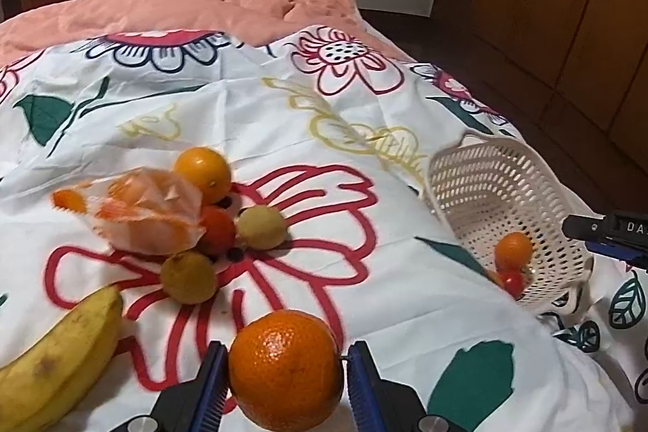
Sliding the yellow-green fruit at [262, 226] over to the banana at [6, 405] would move it in the image in this vertical direction: down.
To place the basket at [489, 188] at the yellow-green fruit at [262, 226], the robot would have to move it horizontally to the left in the image.
toward the banana at [6, 405], the camera-relative depth direction for the basket at [489, 188]: closer
